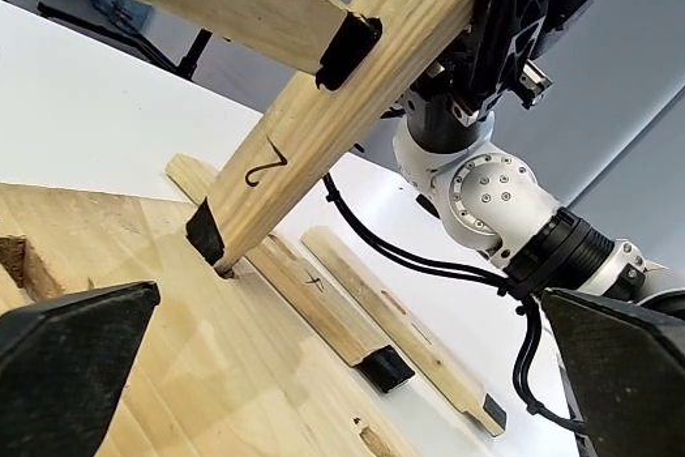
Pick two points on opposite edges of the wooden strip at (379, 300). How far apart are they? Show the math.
Physical size ≈ 24.2 cm
Edges: (312, 228), (501, 432)
Size in the image = √((501 - 312)² + (432 - 228)²) = 278 px
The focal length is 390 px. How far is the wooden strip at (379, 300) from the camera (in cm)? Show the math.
Depth = focal length · physical size / size in the image = 390 · 24.2 / 278 = 33.9 cm
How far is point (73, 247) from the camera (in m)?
0.166
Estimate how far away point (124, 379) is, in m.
0.084
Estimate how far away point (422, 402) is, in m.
0.299
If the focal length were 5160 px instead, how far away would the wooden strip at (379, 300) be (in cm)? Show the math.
Depth = focal length · physical size / size in the image = 5160 · 24.2 / 278 = 449.2 cm
